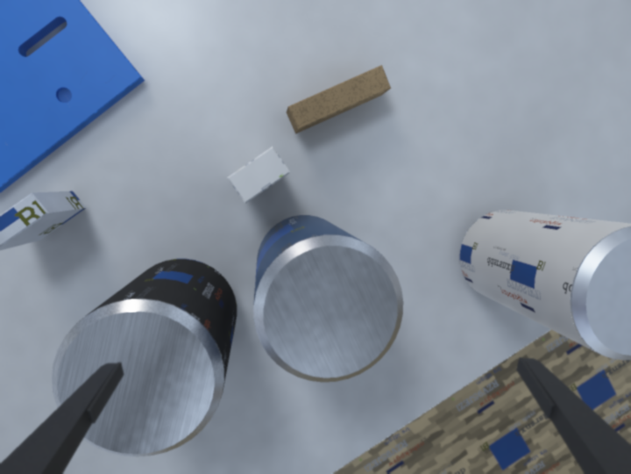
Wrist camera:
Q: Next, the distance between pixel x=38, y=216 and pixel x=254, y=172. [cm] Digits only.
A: 12.1
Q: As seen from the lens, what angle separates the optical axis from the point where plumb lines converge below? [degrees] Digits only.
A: 10
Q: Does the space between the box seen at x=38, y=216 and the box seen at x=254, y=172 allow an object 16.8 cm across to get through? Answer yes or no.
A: no
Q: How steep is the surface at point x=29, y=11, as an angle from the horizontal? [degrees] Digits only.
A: 0
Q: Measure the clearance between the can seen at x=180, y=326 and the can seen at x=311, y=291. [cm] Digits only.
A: 2.0
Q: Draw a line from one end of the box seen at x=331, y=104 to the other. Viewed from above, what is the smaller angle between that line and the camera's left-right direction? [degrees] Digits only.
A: 24
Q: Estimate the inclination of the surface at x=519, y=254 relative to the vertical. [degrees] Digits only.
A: 0
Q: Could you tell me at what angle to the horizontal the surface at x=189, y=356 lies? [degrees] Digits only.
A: 0
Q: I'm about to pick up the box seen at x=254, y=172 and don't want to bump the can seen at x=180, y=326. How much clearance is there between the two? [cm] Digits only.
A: 5.3
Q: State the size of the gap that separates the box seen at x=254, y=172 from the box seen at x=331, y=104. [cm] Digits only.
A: 2.3
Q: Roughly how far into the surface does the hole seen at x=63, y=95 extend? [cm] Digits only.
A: 0.3
